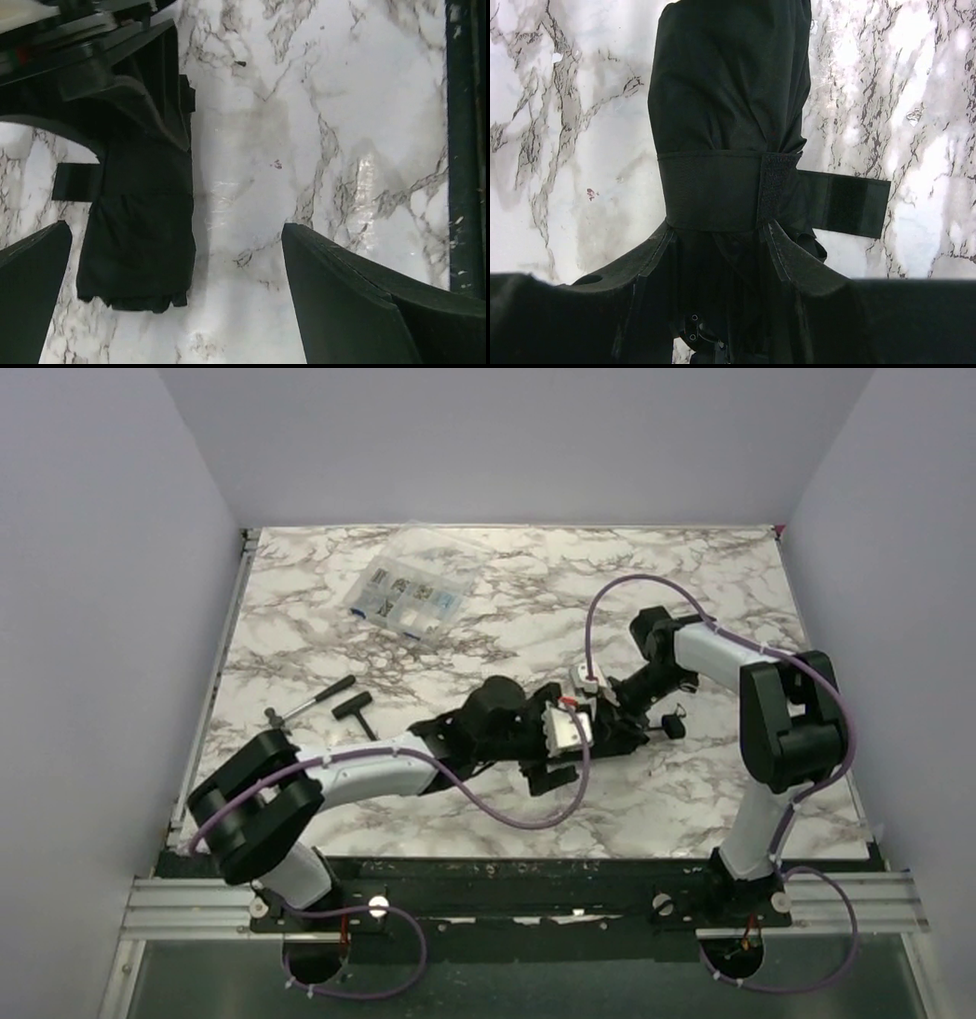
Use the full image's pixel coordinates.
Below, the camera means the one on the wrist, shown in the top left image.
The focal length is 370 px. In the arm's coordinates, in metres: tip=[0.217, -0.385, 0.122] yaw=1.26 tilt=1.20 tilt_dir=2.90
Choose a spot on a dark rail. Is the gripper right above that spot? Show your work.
Dark rail: pixel (463, 118)
Where the gripper would land: (214, 264)
Gap right in the image ~ 0.170 m
Gap up in the image ~ 0.089 m
Image right, in the arm's axes = (cos(yaw), sin(yaw)) = (cos(1.26), sin(1.26)) = (0.306, 0.952)
Image up, in the arm's axes = (-sin(yaw), cos(yaw)) = (-0.952, 0.306)
Move = gap right * image right + gap up * image up = 0.170 * (0.306, 0.952) + 0.089 * (-0.952, 0.306) = (-0.033, 0.189) m
New position = tip + move = (0.217, -0.385) + (-0.033, 0.189) = (0.184, -0.196) m
Length of the move = sqrt((-0.033)**2 + 0.189**2) = 0.192 m
Lined up (within 0.02 m)? 0.192 >= 0.02, so no
